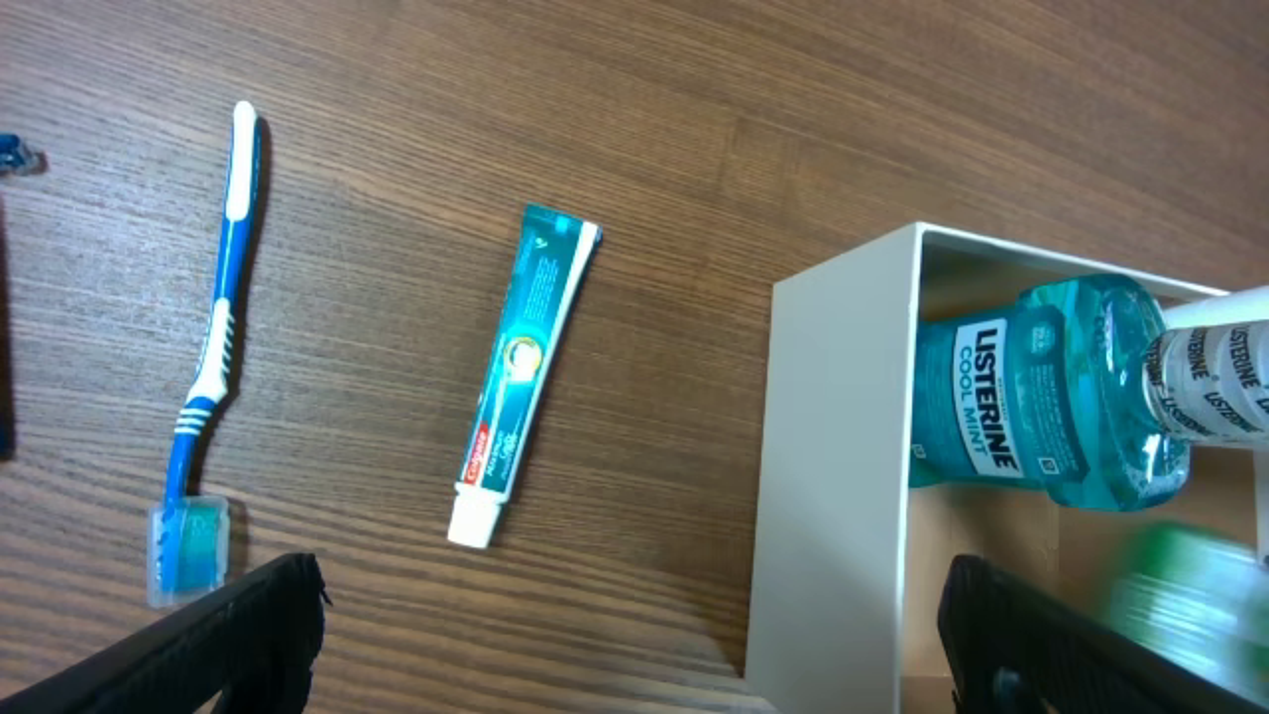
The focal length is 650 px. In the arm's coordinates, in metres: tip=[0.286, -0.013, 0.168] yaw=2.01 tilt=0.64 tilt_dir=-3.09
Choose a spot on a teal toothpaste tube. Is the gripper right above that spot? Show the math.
Teal toothpaste tube: at (558, 237)
Going straight down, the gripper lands at: (515, 495)
Error right in the picture ≈ 0.014 m
Error up in the picture ≈ 0.109 m
Picture right, in the arm's axes = (cos(yaw), sin(yaw)) = (cos(2.01), sin(2.01)) = (-0.425, 0.905)
Picture up, in the arm's axes = (-sin(yaw), cos(yaw)) = (-0.905, -0.425)
Move = error right · picture right + error up · picture up = 0.014 · (-0.425, 0.905) + 0.109 · (-0.905, -0.425) = (-0.105, -0.034) m
Goal = tip + move = (0.286, -0.013) + (-0.105, -0.034) = (0.181, -0.047) m
Distance to move = √((-0.105)² + (-0.034)²) = 0.110 m
Lined up (within 0.02 m)? 0.110 ≥ 0.02, so no
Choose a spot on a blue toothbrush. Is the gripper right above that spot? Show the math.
Blue toothbrush: at (187, 568)
Going straight down, the gripper lands at: (515, 495)
Error right in the picture ≈ -0.113 m
Error up in the picture ≈ -0.023 m
Picture right, in the arm's axes = (cos(yaw), sin(yaw)) = (cos(2.01), sin(2.01)) = (-0.425, 0.905)
Picture up, in the arm's axes = (-sin(yaw), cos(yaw)) = (-0.905, -0.425)
Move = error right · picture right + error up · picture up = -0.113 · (-0.425, 0.905) + (-0.023) · (-0.905, -0.425) = (0.069, -0.092) m
Goal = tip + move = (0.286, -0.013) + (0.069, -0.092) = (0.355, -0.105) m
Distance to move = √(0.069² + (-0.092)²) = 0.115 m
Lined up (within 0.02 m)? 0.115 ≥ 0.02, so no
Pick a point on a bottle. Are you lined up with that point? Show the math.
Bottle: at (1067, 395)
Going straight down, the gripper lands at: (515, 495)
Error right in the picture ≈ 0.157 m
Error up in the picture ≈ 0.037 m
Picture right, in the arm's axes = (cos(yaw), sin(yaw)) = (cos(2.01), sin(2.01)) = (-0.425, 0.905)
Picture up, in the arm's axes = (-sin(yaw), cos(yaw)) = (-0.905, -0.425)
Move = error right · picture right + error up · picture up = 0.157 · (-0.425, 0.905) + 0.037 · (-0.905, -0.425) = (-0.100, 0.126) m
Goal = tip + move = (0.286, -0.013) + (-0.100, 0.126) = (0.186, 0.113) m
Distance to move = √((-0.100)² + 0.126²) = 0.161 m
Lined up (within 0.02 m)? 0.161 ≥ 0.02, so no
